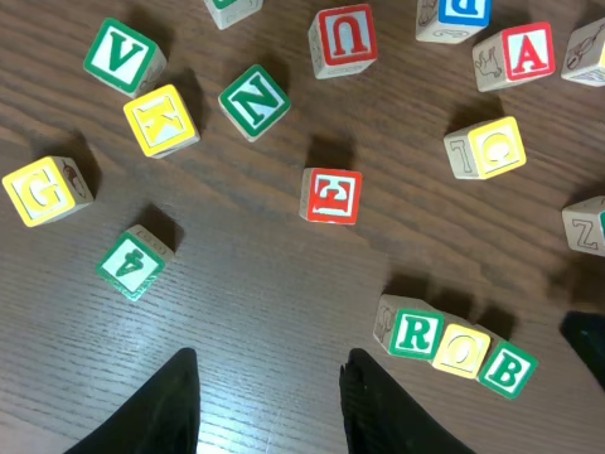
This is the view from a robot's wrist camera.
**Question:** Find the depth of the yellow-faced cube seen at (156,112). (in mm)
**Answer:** It's about 220mm away.

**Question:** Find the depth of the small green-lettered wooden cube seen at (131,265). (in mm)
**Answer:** It's about 228mm away.

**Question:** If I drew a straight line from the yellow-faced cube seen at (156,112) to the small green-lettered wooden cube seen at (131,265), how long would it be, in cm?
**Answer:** Around 8.5cm, point to point.

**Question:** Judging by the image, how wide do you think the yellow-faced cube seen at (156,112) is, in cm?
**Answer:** I'd put it at 3.1cm.

